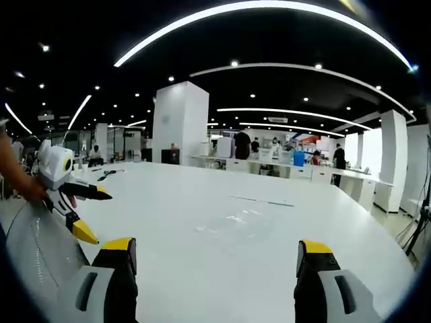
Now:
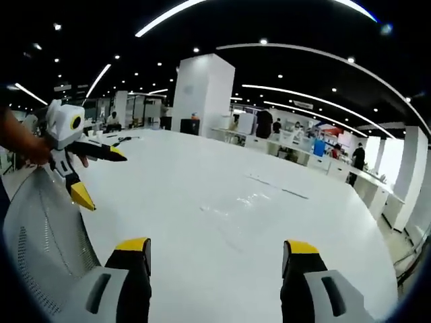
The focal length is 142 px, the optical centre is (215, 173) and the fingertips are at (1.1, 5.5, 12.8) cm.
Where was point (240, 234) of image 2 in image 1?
[236, 247]
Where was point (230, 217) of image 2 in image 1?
[223, 235]
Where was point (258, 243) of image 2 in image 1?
[256, 252]
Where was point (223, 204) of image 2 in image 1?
[215, 224]
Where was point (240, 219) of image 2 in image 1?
[233, 234]
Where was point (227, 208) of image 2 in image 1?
[219, 226]
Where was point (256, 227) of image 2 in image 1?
[250, 239]
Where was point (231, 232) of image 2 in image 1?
[228, 247]
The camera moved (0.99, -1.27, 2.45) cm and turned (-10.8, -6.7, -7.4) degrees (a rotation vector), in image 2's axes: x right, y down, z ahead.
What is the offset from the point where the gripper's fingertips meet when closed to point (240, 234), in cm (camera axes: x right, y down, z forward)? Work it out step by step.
In image 1: (236, 247)
Lens distortion: too large to triangulate
Depth by eye ≈ 28.3 cm
Right of the camera ≈ 5.2 cm
Down from the camera ≈ 13.1 cm
Offset = (right, down, depth) − fingertips = (5.2, 13.1, 28.3) − (1.1, 5.5, 12.8) = (4.1, 7.6, 15.5) cm
Between the fingers? no
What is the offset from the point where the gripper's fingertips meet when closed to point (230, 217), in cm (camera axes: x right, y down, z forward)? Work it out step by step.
In image 1: (223, 235)
Lens distortion: too large to triangulate
Depth by eye ≈ 33.3 cm
Right of the camera ≈ 3.6 cm
Down from the camera ≈ 10.8 cm
Offset = (right, down, depth) − fingertips = (3.6, 10.8, 33.3) − (1.1, 5.5, 12.8) = (2.5, 5.3, 20.5) cm
Between the fingers? no
